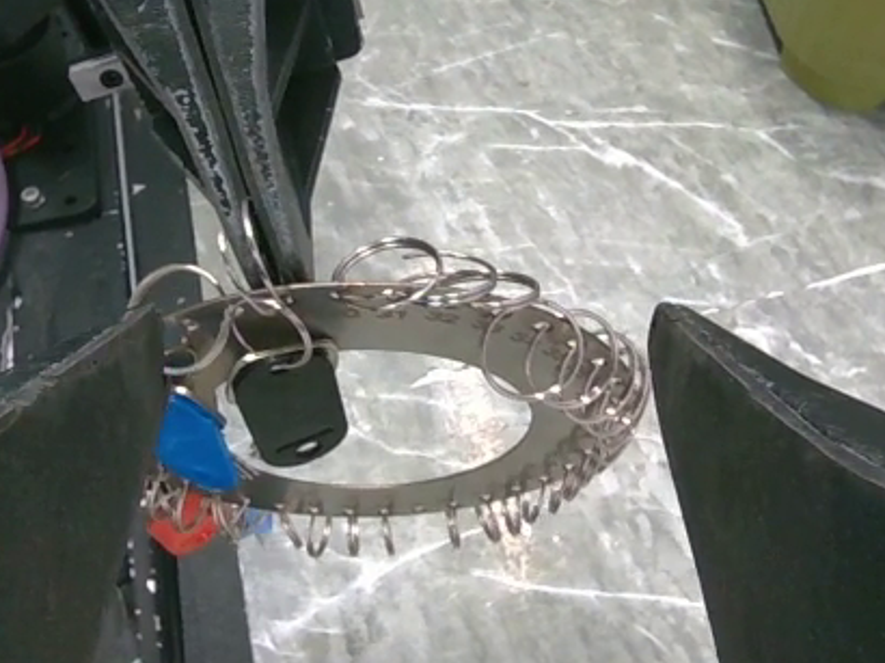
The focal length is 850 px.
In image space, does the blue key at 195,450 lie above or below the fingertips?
below
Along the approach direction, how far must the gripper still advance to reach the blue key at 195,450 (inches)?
0.2 in
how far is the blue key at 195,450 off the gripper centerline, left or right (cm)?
left by 5.2 cm
